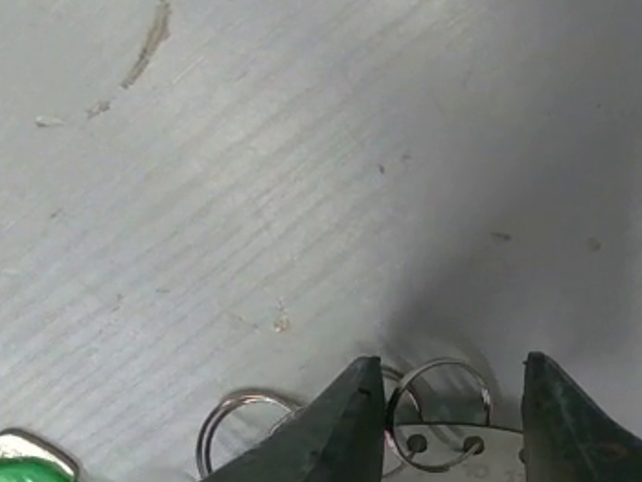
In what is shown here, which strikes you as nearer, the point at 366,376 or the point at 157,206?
the point at 366,376

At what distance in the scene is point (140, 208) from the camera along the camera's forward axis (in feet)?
0.520

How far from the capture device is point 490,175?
14.0cm

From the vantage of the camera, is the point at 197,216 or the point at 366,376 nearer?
the point at 366,376

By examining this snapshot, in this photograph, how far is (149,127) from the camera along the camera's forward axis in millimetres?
152

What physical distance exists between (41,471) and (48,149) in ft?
0.242

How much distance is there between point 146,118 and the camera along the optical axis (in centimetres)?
15.2

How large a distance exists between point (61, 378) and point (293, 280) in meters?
0.057

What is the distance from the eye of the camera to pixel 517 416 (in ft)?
0.509

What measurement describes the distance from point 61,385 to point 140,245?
0.130 ft

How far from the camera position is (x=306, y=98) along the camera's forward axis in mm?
143

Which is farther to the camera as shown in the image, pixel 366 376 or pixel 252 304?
pixel 252 304

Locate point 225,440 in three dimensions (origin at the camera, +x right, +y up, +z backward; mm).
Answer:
(-20, -43, -174)

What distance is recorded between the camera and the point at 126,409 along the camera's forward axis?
0.580ft

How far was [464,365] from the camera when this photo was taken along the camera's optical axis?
15.4cm

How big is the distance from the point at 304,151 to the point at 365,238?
19mm

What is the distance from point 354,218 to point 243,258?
2.4 cm

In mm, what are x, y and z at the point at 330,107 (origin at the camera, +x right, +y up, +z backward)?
(2, 23, -143)

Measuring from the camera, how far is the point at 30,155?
160mm

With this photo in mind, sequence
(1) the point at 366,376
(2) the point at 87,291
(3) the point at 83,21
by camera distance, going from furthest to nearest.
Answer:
(2) the point at 87,291 → (3) the point at 83,21 → (1) the point at 366,376

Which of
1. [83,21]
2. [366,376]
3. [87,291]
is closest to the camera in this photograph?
[366,376]

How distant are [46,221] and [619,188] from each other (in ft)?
0.356

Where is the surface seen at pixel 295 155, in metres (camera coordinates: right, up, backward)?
(-0.004, 0.015, -0.147)
